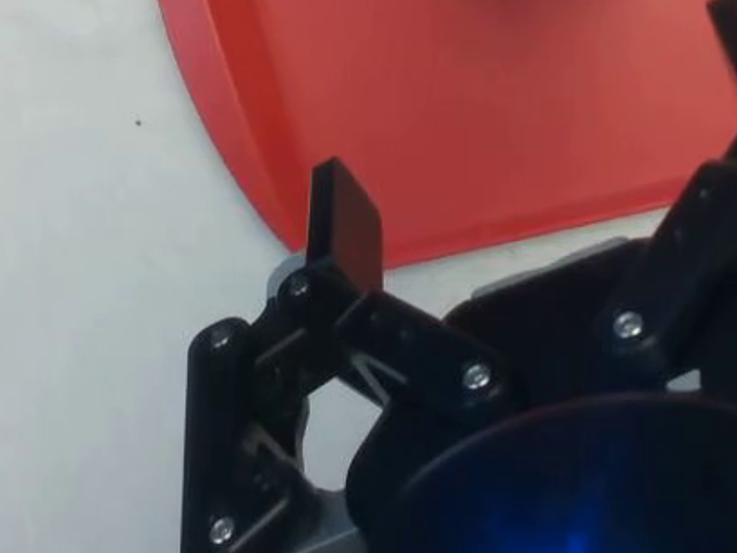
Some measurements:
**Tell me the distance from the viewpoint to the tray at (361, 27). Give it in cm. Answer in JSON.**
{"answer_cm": 50.1}

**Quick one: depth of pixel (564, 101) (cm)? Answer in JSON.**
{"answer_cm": 49.3}

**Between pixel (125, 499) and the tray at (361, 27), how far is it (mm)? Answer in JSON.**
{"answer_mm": 279}

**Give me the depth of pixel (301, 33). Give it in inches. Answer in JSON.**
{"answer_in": 19.9}

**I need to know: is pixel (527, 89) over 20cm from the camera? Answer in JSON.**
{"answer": true}

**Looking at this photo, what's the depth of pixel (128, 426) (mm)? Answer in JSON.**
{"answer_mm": 578}

